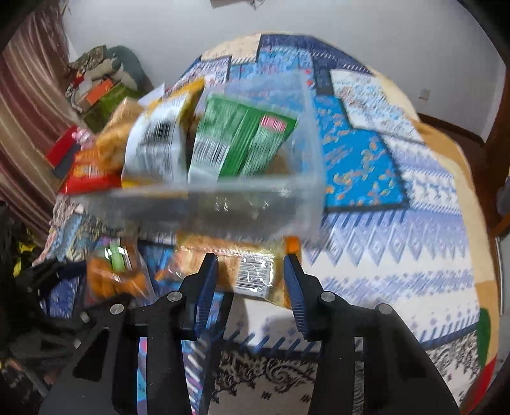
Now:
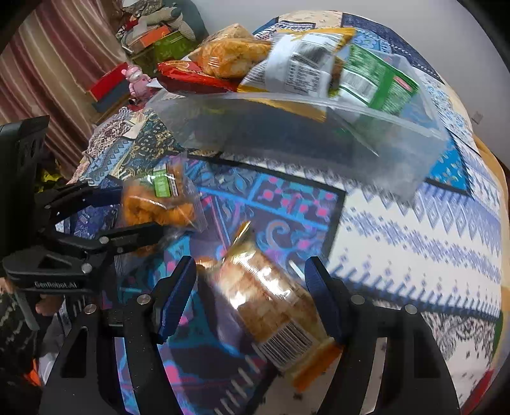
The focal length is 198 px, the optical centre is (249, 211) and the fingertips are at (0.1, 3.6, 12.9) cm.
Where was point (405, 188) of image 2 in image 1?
[309, 232]
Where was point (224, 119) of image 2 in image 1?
[127, 204]
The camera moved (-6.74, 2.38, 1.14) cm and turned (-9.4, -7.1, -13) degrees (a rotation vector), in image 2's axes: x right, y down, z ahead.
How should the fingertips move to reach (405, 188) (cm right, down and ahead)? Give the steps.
Same point in image 1: (309, 232)
Lens distortion: too large to triangulate
Depth ≈ 12.0 cm
Right of the camera ≈ 12.5 cm
Down from the camera ≈ -1.9 cm
From the fingertips = (right, down, depth) − fingertips = (12.5, -1.9, 12.0) − (0.1, 3.6, 12.9) = (12.4, -5.5, -0.9) cm
Would the fingertips close on that exact spot? no
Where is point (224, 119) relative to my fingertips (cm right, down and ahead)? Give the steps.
Same point in image 1: (127, 204)
Lens distortion: too large to triangulate
Depth ≈ 14.7 cm
Right of the camera ≈ -2.0 cm
Down from the camera ≈ -7.5 cm
From the fingertips = (right, down, depth) − fingertips = (-2.0, -7.5, 14.7) − (0.1, 3.6, 12.9) = (-2.1, -11.1, 1.8) cm
Would the fingertips close on that exact spot? no
